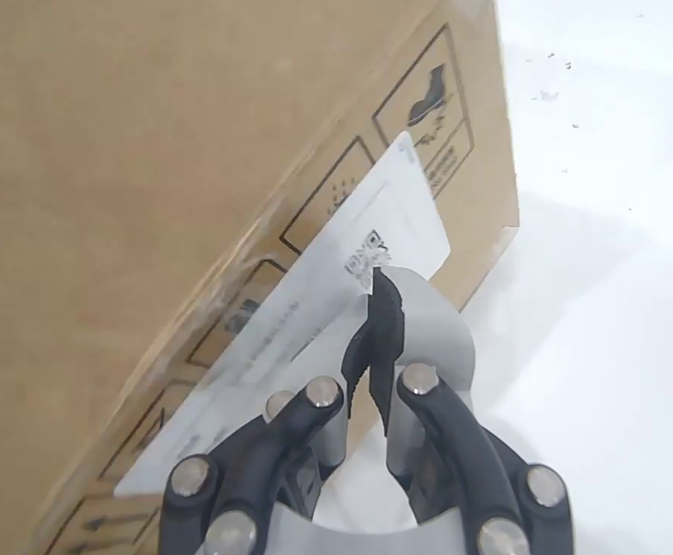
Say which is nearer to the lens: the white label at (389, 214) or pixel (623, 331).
The white label at (389, 214)

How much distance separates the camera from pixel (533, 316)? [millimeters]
About 208 millimeters

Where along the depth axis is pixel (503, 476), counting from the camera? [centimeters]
About 6.2 centimeters

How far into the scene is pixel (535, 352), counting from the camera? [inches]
About 7.8 inches

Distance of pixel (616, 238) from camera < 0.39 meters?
Yes

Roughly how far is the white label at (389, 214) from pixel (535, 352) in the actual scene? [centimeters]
About 13.9 centimeters

